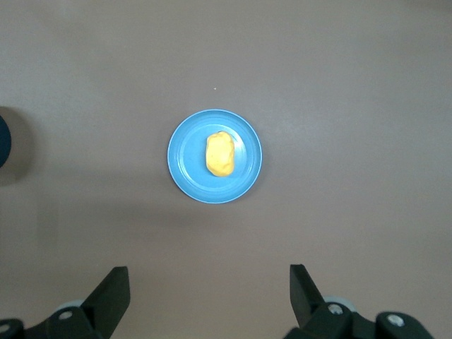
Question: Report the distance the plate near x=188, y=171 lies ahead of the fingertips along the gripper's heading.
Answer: 42.9 centimeters.

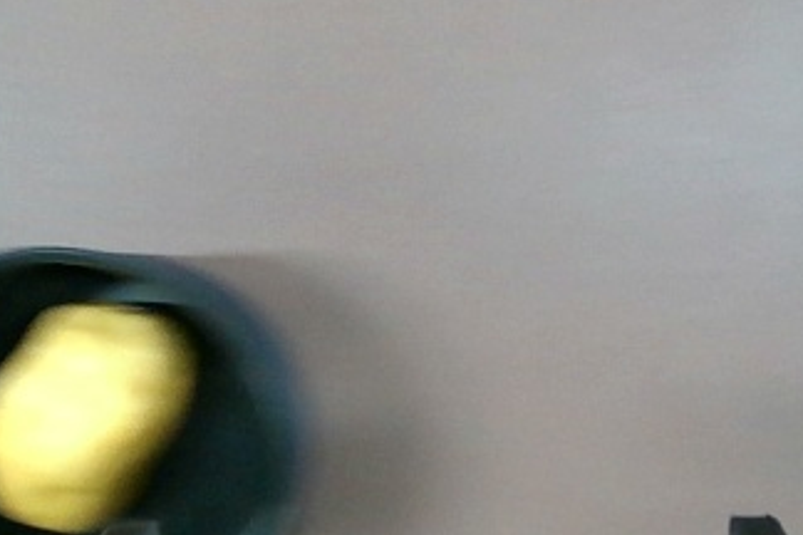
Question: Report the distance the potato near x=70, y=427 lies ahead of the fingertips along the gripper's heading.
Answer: 19.1 centimeters.

